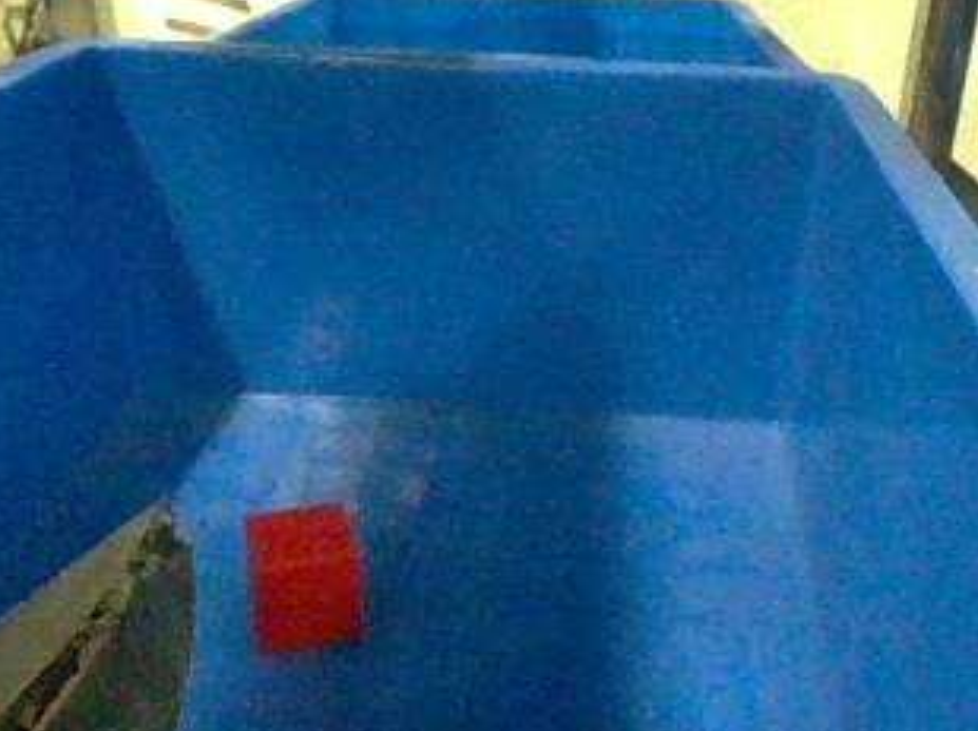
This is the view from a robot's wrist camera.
the small matte red cube at pixel (305, 571) est. width:
1.4 inches
camera depth of the small matte red cube at pixel (305, 571):
16.7 inches
